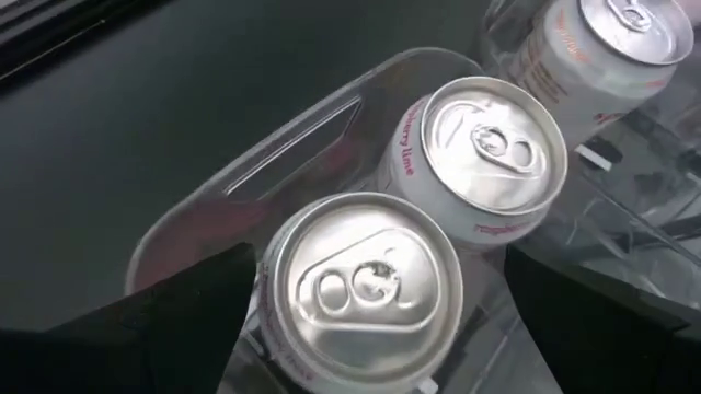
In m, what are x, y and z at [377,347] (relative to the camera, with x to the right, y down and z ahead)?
(0.006, 0.040, 0.096)

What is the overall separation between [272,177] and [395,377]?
17.4 cm

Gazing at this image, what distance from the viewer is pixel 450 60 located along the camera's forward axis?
30.2 cm

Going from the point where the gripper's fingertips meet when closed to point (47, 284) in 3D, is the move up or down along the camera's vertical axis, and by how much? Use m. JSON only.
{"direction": "down", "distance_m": 0.029}

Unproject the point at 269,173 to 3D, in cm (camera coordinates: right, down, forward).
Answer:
(-5.7, -1.9, 24.3)

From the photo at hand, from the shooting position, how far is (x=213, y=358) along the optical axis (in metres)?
0.081

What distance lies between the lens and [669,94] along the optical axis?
0.324 metres

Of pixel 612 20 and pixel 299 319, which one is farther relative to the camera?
pixel 612 20

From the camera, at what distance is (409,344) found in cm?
9.7

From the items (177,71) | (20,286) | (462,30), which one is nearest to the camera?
(20,286)

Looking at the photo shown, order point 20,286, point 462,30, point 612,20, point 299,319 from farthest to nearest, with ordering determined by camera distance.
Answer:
point 462,30 → point 20,286 → point 612,20 → point 299,319

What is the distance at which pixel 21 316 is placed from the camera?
19.4 cm

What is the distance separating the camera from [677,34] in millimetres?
154

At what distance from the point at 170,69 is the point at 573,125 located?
0.269 metres

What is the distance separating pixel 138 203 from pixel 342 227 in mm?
179

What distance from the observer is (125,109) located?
9.64 inches

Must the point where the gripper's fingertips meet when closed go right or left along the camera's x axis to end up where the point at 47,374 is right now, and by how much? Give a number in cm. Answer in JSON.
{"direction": "left", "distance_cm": 4.6}

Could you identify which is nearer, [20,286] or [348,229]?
[348,229]

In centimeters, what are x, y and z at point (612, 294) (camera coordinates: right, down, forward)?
(5.3, 1.9, 7.2)

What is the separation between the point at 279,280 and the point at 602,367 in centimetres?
7.6

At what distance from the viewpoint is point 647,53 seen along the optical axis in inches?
5.92

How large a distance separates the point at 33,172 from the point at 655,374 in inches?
11.97

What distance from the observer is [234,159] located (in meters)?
0.243

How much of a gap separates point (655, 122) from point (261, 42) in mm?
347

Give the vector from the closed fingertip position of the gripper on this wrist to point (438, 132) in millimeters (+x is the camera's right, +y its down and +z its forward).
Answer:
(19, -42, 10)

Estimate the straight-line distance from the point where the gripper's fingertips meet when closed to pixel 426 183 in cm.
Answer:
3.0
